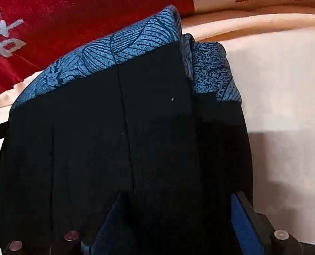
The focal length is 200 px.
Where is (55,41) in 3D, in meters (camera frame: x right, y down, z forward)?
(-0.133, -0.111, 0.223)

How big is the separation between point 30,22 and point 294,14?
11.06 inches

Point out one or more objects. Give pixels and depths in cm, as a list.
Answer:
- folded dark pants (128, 156): 11.6 cm
- blue patterned waistband (114, 50): 12.8 cm

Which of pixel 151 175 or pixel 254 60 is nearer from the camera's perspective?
pixel 151 175

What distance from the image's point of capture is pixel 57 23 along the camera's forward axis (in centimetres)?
19.2

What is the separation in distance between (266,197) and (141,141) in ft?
0.344

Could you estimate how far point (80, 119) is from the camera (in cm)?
13.9

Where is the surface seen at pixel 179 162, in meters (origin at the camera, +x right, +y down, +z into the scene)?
(0.011, 0.018, 0.105)

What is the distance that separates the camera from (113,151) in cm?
12.1

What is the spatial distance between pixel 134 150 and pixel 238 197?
6.2 cm

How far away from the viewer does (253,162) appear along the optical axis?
0.478ft

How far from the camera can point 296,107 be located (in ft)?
0.463

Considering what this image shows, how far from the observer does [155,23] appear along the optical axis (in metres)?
0.115

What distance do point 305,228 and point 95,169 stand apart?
16.5 cm

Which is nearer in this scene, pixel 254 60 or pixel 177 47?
pixel 177 47

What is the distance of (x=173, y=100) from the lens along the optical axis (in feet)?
0.367

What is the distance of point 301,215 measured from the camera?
11.9cm

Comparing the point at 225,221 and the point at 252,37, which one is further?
the point at 252,37
